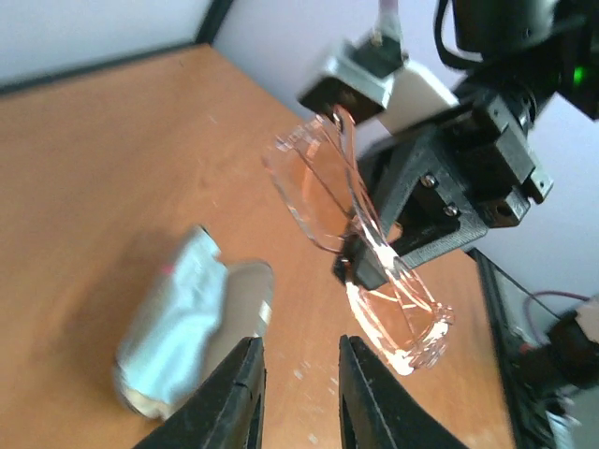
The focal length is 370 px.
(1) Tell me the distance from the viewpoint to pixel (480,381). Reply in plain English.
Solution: It's about 20.3 inches away.
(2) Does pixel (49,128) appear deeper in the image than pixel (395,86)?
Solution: Yes
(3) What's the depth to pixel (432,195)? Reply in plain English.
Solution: It's 7.8 inches away.
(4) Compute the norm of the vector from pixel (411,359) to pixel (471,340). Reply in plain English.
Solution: Best guess: 17.5 inches.
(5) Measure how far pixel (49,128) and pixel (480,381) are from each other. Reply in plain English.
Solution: Around 24.3 inches, point to point.
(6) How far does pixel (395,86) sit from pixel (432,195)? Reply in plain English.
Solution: Looks like 2.6 inches.
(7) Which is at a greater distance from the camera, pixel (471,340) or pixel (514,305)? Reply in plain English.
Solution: It would be pixel (514,305).
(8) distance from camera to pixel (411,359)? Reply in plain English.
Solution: Roughly 7.7 inches.
